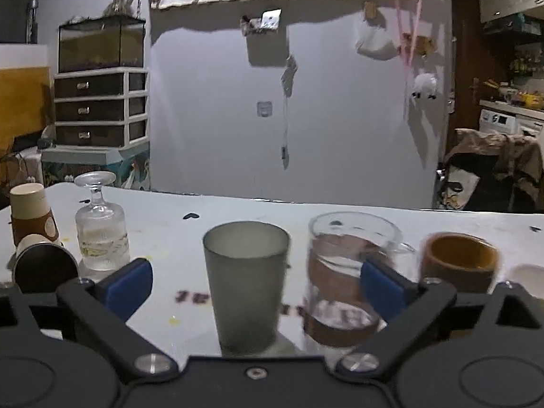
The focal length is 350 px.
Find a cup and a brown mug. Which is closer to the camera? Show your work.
Cup: pixel (242, 302), depth ≈ 28.7 cm
Brown mug: pixel (472, 272), depth ≈ 22.1 cm
Compare the depths: 22.1 < 28.7
Closer: brown mug
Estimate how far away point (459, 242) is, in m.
0.276
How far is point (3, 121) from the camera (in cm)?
113.5
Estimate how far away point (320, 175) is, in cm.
127.3
